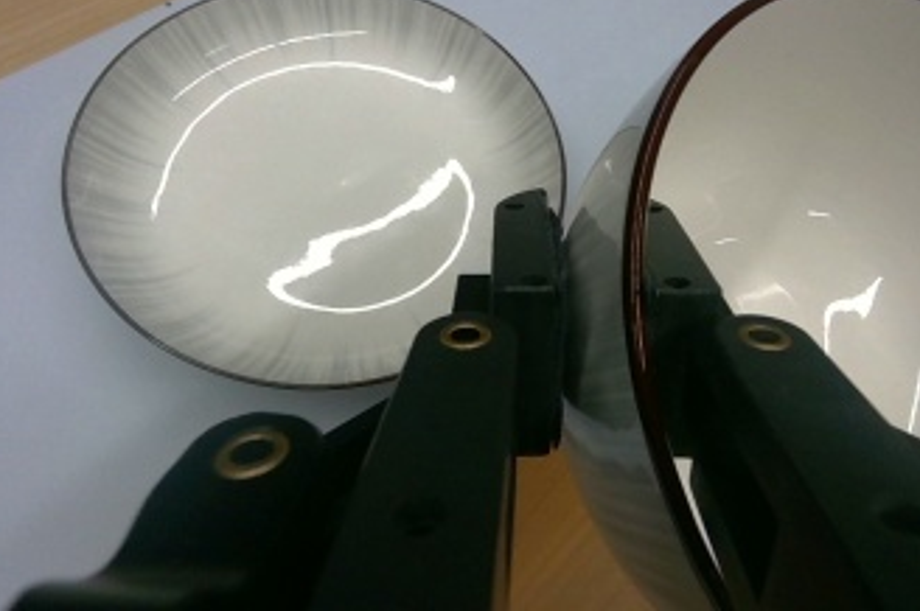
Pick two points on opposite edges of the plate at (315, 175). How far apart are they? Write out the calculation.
Physical size ≈ 17.6 cm
Edge pixels: (144, 329), (453, 15)
Apparent size = √((453 − 144)² + (329 − 15)²) = 441 px
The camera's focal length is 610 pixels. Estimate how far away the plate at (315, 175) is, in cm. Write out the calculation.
Distance from the camera = focal length × physical size / apparent size = 610 × 17.6 / 441 = 24.3 cm
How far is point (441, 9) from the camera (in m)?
0.27
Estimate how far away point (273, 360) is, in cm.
20.9
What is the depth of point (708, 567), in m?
0.07
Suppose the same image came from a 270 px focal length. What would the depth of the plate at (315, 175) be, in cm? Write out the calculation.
Distance from the camera = focal length × physical size / apparent size = 270 × 17.6 / 441 = 10.8 cm
